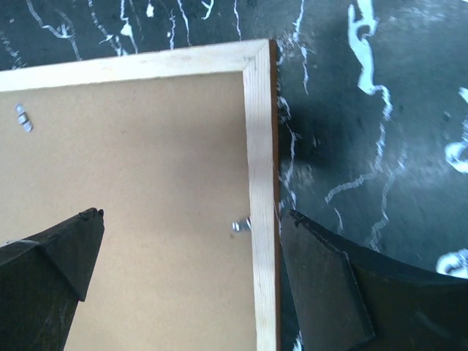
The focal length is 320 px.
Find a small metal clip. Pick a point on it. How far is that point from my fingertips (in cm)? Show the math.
Where the fingertips would meet: pixel (189, 216), depth: about 14.9 cm
Small metal clip: pixel (23, 118), depth: about 26.5 cm
Ahead = object depth - fingertip depth = 26.5 - 14.9 = 11.6 cm
Right of the fingertips: about -14.5 cm
Down from the fingertips: about -6.8 cm
Distance = sqrt(ahead^2 + right^2 + down^2) = sqrt(11.6^2 + (-14.5)^2 + (-6.8)^2) = 19.8 cm
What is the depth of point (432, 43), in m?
0.153
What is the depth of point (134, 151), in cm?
23.4
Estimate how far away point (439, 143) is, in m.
0.167
